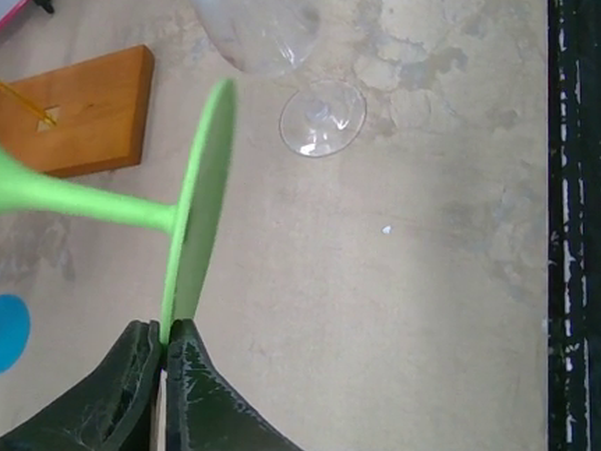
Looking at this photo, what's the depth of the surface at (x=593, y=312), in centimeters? 36.7 centimeters.
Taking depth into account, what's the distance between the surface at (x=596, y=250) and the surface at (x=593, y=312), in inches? 1.4 inches.
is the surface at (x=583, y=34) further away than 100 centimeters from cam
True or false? False.
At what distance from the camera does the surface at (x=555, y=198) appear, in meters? 0.399 meters.
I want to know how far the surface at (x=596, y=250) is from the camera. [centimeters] 37.9 centimeters.
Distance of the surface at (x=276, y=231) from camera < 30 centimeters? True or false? False.
